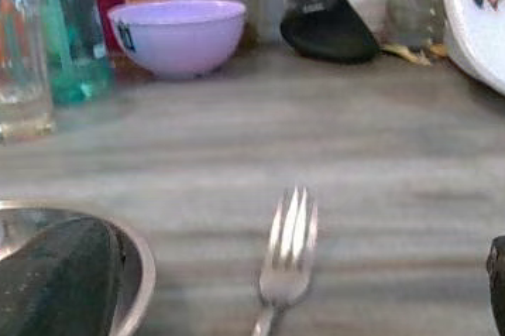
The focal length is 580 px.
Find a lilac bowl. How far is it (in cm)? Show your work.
Position in the image: (179, 38)
Edges: (116, 38), (239, 38)
Size in pixels = 239 − 116 = 123 px
Actual size ≈ 12.0 cm
Distance = focal length × actual size ÷ size in pixels = 580 × 12.0 ÷ 123 = 56.6 cm
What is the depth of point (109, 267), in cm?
9.4
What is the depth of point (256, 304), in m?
0.255
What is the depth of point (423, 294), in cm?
25.8
